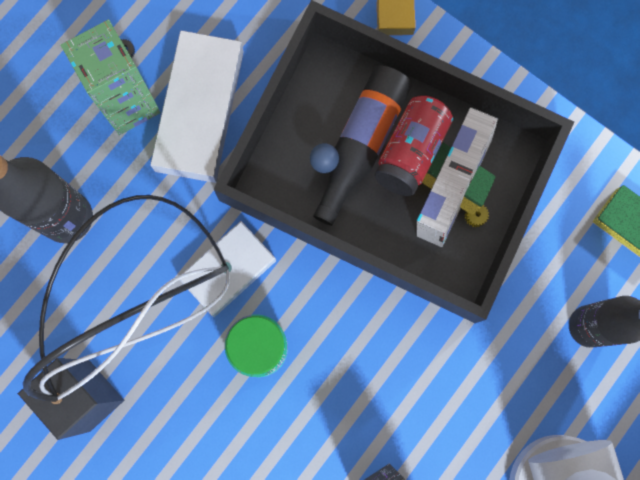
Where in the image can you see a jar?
(256, 346)

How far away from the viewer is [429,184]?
1.166 m

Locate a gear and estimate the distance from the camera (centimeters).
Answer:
[479,219], 118.5 centimeters

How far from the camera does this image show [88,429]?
1114mm

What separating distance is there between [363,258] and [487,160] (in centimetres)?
25.1

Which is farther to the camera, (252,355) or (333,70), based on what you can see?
(333,70)

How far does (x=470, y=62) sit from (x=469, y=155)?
19.3 cm

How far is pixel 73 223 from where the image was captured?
1.121 metres

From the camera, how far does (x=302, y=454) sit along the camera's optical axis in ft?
3.770

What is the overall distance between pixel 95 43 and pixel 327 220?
1.234 ft

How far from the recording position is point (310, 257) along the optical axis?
1193mm

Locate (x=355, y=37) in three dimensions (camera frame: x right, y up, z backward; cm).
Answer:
(5.0, 28.6, -119.4)

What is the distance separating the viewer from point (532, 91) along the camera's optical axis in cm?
123.9

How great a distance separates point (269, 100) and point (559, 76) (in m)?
1.141

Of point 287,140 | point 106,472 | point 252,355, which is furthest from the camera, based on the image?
point 287,140

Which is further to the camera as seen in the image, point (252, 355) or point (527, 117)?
point (527, 117)

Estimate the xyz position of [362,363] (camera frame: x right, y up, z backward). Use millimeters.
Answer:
(59, -171, -1170)

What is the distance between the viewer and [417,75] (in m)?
1.219

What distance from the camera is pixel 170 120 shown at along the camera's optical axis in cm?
117.9
